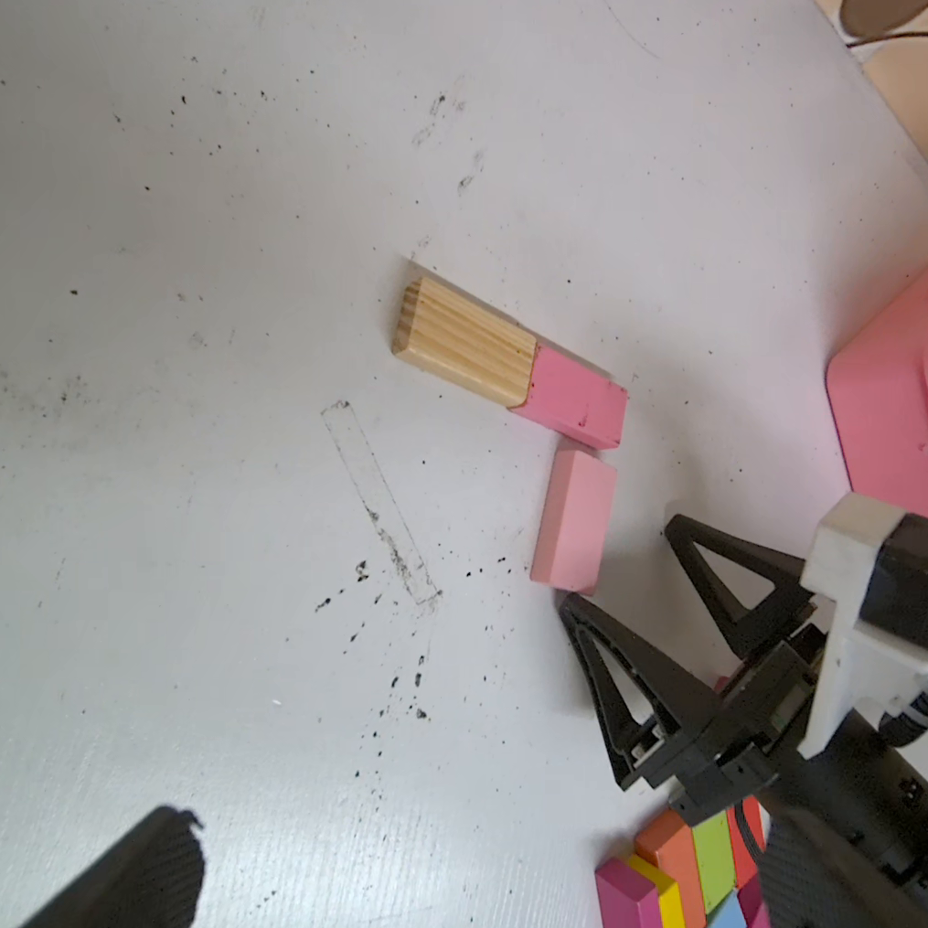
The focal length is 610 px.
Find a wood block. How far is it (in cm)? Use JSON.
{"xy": [461, 341], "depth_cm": 24.8}
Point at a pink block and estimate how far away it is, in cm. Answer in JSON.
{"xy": [576, 401], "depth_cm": 28.3}
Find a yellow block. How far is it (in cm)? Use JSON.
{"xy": [662, 881], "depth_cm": 30.2}
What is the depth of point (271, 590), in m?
0.219
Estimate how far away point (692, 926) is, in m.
0.326
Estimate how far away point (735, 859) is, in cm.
35.0
